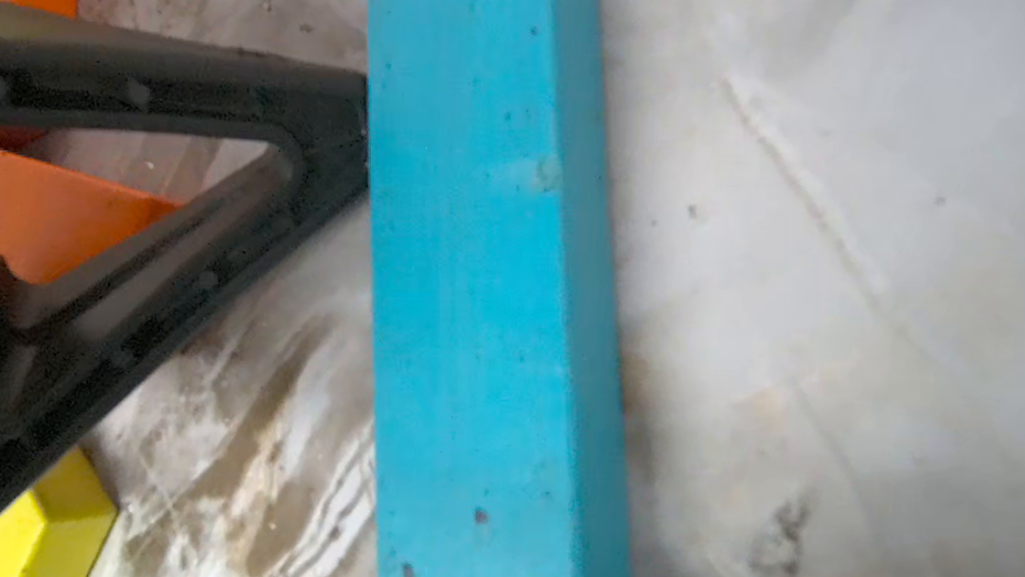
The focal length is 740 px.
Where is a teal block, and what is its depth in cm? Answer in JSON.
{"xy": [505, 574], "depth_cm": 8.3}
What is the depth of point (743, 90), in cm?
8.8
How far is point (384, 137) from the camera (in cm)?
9.8
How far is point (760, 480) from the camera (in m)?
0.08
